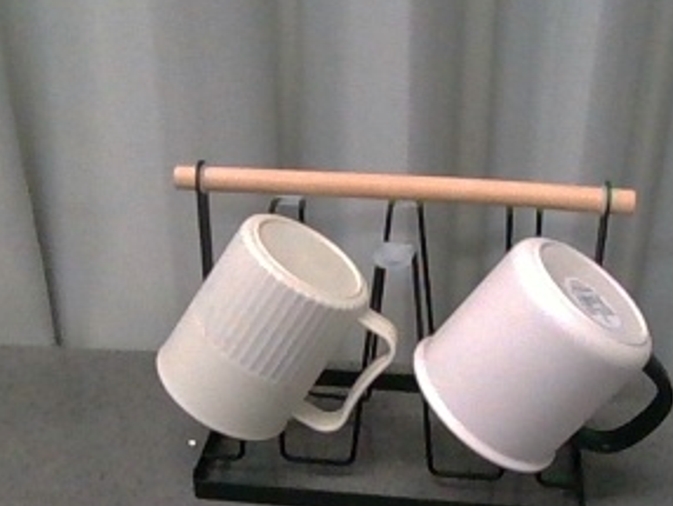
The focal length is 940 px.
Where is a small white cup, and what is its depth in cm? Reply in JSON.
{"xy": [549, 335], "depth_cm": 43.8}
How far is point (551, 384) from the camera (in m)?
0.45
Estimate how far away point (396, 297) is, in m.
0.52
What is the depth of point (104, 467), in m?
0.58
